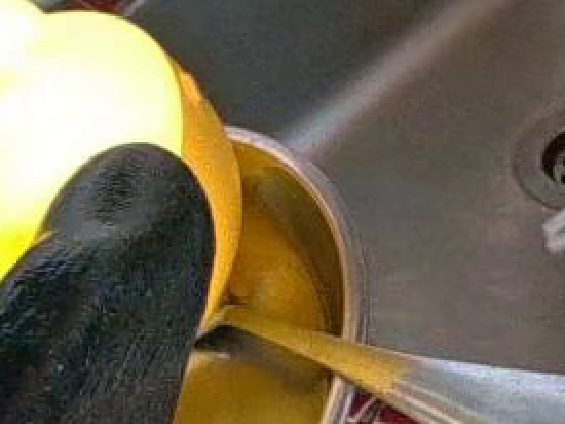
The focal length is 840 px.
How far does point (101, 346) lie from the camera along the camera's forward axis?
2.95 inches

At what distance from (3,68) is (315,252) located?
0.11 meters

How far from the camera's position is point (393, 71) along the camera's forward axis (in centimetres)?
52.9

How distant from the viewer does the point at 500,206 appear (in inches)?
17.78

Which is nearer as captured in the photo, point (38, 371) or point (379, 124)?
point (38, 371)

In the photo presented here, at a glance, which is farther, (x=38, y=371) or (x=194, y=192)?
(x=194, y=192)

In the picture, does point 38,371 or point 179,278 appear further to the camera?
point 179,278

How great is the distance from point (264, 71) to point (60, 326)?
421 millimetres

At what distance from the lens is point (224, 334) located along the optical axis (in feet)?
0.76

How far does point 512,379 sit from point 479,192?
0.32 meters

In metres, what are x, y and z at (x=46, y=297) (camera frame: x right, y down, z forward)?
(-0.020, 0.007, 0.076)

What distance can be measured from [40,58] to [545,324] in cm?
26.4

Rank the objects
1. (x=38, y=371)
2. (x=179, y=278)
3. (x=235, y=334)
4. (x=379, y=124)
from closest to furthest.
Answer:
(x=38, y=371) → (x=179, y=278) → (x=235, y=334) → (x=379, y=124)

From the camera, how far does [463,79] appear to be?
1.701 feet

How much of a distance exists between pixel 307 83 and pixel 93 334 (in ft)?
1.45

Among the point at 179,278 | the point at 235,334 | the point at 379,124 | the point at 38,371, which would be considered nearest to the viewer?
the point at 38,371

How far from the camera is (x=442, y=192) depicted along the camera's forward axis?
47.2 cm

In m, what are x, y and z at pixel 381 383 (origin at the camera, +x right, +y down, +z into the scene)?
(0.020, 0.035, 0.172)

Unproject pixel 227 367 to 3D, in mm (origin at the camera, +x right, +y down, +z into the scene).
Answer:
(-14, 41, 228)

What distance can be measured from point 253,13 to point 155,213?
39.0 cm

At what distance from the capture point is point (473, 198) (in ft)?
1.51

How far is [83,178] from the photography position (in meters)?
0.10

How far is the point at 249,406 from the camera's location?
214 mm
